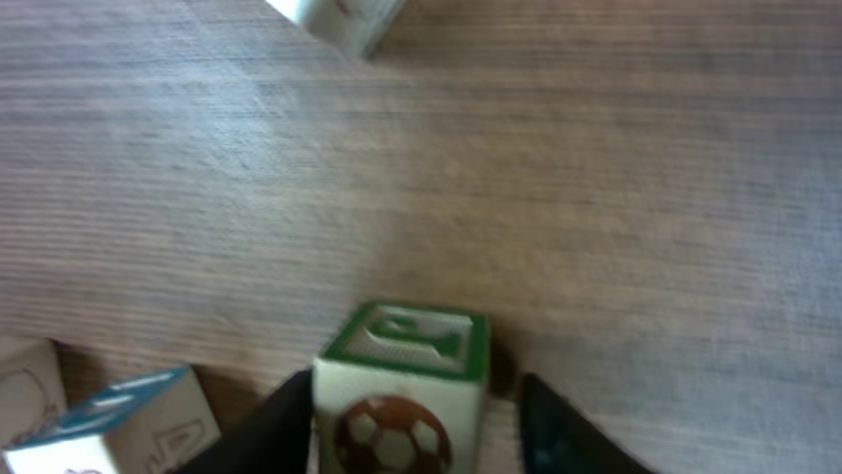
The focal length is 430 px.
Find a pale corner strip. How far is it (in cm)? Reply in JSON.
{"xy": [349, 24], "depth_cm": 7.4}
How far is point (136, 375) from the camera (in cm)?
12.3
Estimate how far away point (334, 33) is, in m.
0.072
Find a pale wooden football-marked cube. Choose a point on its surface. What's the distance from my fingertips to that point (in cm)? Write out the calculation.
Where the fingertips would meet: pixel (415, 392), depth ~ 9.5 cm
Pale wooden football-marked cube: pixel (401, 366), depth ~ 7.5 cm
Forward = object depth - fingertip depth = 7.5 - 9.5 = -2.0 cm
Right of the fingertips ~ -0.2 cm
Down from the fingertips ~ -1.2 cm
Distance = sqrt(forward**2 + right**2 + down**2) = sqrt((-2.0)**2 + (-0.2)**2 + (-1.2)**2) = 2.3 cm
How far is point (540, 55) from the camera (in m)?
0.085
